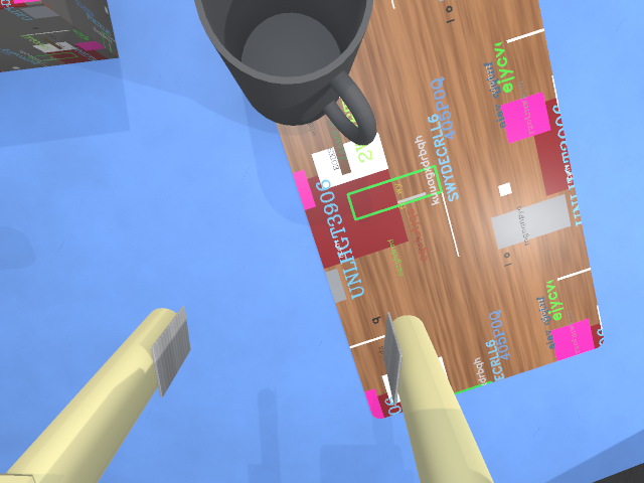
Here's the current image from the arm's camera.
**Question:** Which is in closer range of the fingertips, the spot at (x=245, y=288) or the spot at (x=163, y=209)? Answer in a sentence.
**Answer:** Go with the spot at (x=245, y=288).

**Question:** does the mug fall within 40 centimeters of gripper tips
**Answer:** Yes.

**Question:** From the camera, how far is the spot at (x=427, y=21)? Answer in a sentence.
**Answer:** That's 25.0 centimeters.

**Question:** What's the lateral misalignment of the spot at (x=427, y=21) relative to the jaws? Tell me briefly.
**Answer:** Probably 8.6 centimeters right.

